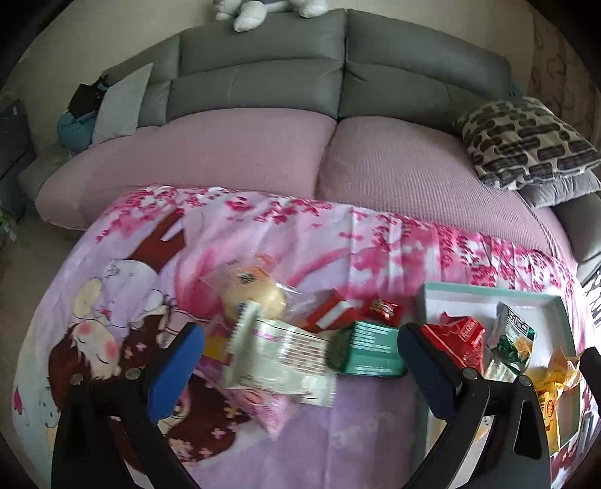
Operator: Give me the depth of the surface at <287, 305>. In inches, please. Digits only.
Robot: 8.3
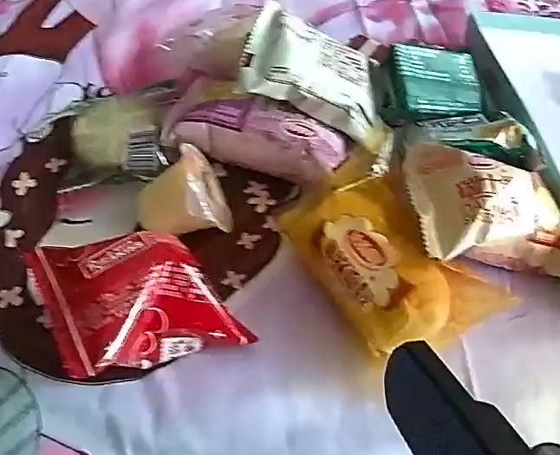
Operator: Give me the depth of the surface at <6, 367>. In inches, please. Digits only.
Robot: 8.2
